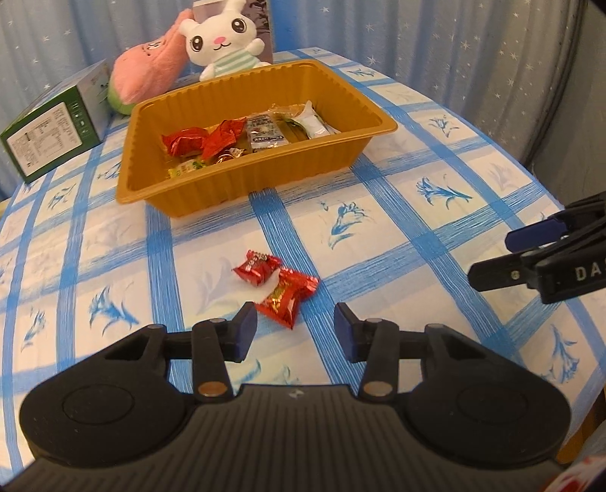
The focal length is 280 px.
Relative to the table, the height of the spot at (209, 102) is 4.1 centimeters.
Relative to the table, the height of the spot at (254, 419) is 13.7 centimeters.
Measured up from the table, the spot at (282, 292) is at 1.8 centimeters.
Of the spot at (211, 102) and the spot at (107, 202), the spot at (211, 102) is higher.
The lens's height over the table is 20.0 centimeters.
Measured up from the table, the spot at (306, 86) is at 3.5 centimeters.
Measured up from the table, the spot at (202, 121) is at 1.7 centimeters.
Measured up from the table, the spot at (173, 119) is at 3.4 centimeters.
